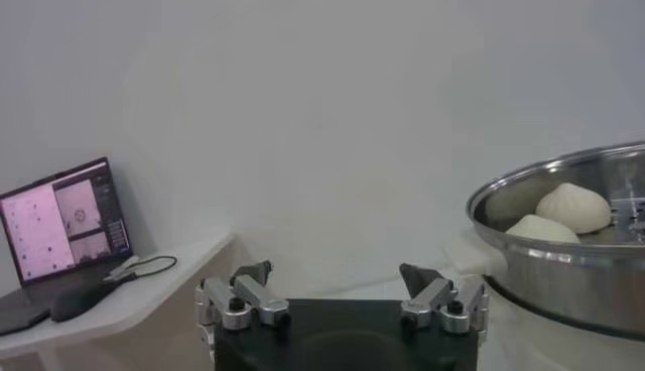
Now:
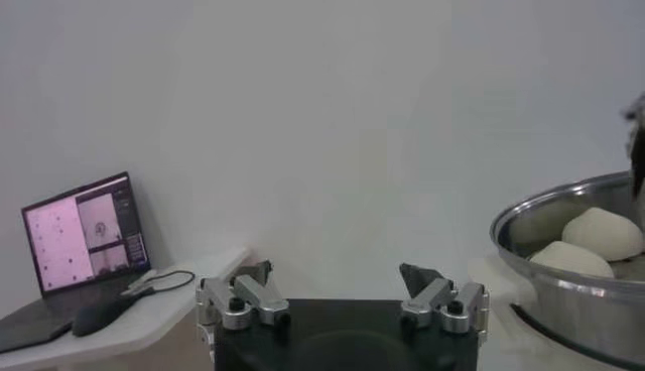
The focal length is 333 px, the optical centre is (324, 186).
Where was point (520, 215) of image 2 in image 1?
[496, 192]
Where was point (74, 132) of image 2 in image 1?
[48, 117]
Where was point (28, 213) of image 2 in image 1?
[4, 201]
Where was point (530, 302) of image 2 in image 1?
[501, 273]
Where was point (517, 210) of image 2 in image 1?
[493, 187]
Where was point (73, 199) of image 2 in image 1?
[49, 186]
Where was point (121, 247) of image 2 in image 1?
[102, 234]
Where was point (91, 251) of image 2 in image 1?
[71, 239]
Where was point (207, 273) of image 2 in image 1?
[189, 257]
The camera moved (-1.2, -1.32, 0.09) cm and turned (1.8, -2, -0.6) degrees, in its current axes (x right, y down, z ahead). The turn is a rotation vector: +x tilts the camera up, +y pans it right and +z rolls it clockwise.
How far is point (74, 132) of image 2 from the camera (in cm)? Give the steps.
Match in image 1: (48, 117)
Lens distortion: small
Corrected for the turn = (48, 117) rotated by (-1.8, 2, 0.6) degrees = (69, 127)
Parallax in x = 69 - 74 = -5 px, too small to triangulate
Depth by eye ≈ 82.4 cm
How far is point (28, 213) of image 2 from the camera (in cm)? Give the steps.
Match in image 1: (4, 201)
Lens distortion: small
Corrected for the turn = (4, 201) rotated by (-1.8, 2, 0.6) degrees = (25, 208)
Parallax in y = 208 - 213 = -5 px, too small to triangulate
Depth by eye ≈ 85.6 cm
